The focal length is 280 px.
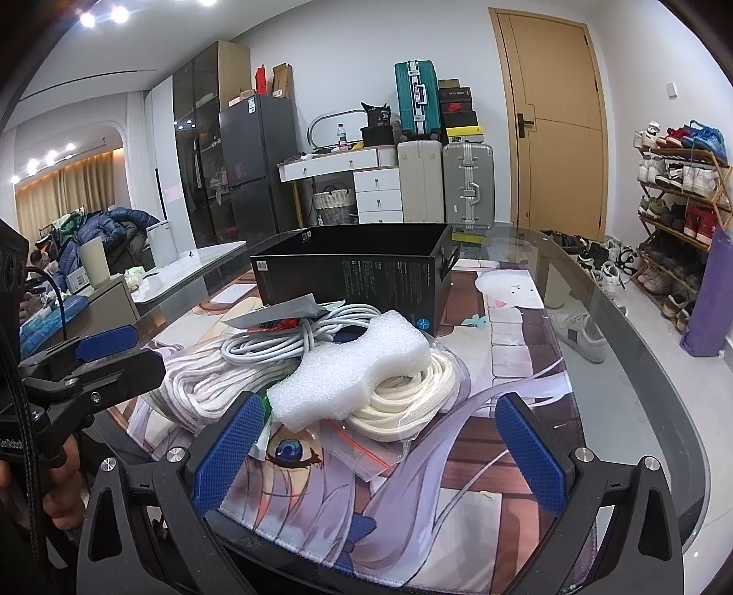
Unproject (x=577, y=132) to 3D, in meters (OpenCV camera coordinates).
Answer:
(1.654, -1.547, 1.523)

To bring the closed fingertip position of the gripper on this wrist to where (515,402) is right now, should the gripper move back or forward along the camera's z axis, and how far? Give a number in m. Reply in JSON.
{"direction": "back", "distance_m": 0.036}

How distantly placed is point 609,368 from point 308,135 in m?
2.72

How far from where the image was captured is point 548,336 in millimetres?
219

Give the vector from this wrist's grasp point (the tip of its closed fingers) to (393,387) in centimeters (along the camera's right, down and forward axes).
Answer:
(0.7, 0.5, 3.4)

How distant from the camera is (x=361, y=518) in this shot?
0.11 m

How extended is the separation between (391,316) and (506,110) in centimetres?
246.7

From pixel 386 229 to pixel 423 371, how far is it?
193mm

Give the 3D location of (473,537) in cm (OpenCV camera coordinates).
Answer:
(4.2, 10.1, 9.4)

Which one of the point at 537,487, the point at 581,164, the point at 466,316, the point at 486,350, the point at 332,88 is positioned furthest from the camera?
the point at 332,88

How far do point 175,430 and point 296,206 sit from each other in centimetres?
246.3

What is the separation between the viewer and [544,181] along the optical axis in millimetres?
1872

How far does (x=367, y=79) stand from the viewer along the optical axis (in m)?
1.75

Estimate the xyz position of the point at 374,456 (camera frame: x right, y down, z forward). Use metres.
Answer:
(-0.003, 0.077, 0.142)

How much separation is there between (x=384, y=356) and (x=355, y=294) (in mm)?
92

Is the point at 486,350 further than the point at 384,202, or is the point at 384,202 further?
the point at 384,202

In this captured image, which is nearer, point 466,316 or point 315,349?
point 315,349

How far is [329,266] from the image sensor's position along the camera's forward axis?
224mm

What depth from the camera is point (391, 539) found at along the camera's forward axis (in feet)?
0.32

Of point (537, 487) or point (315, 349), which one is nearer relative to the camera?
point (537, 487)

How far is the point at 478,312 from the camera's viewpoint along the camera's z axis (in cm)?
26.7

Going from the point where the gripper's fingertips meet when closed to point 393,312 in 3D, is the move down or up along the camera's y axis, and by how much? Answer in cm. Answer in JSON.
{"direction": "up", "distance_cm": 3.9}

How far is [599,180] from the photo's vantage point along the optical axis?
1.66 meters

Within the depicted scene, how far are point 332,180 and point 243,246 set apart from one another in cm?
145.4

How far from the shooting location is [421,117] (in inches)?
61.42

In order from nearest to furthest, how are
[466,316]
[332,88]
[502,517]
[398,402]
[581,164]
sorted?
[502,517] < [398,402] < [466,316] < [581,164] < [332,88]

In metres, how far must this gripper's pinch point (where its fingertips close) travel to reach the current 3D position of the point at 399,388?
0.04
